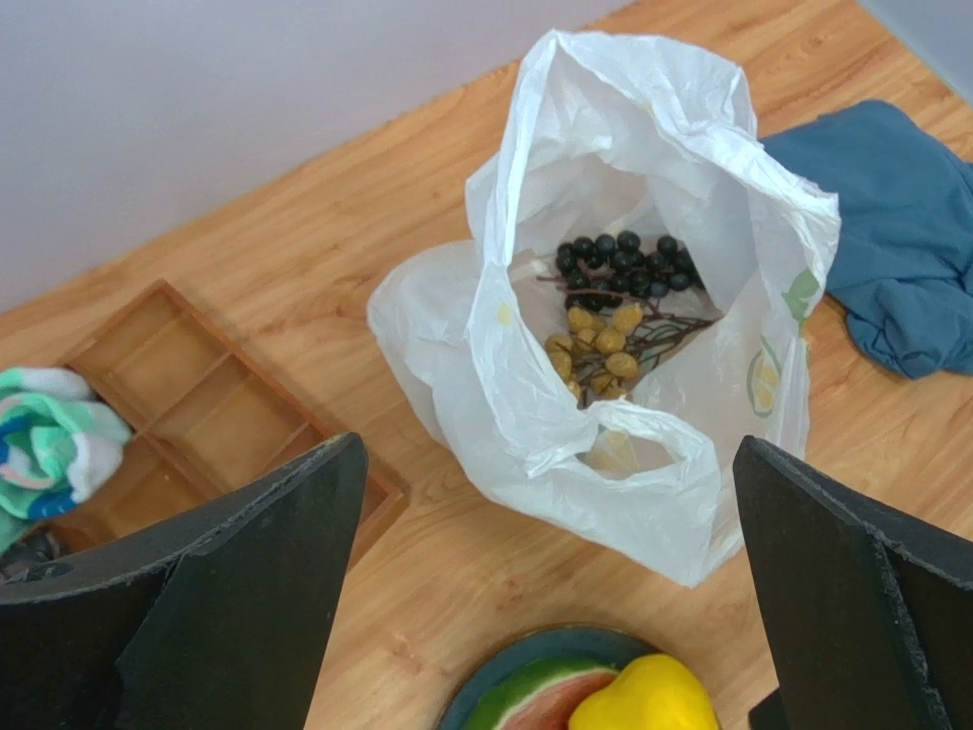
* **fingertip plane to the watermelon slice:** 2.7 cm
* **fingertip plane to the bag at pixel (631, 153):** 33.2 cm
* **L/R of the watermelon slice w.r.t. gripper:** left
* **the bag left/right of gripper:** right
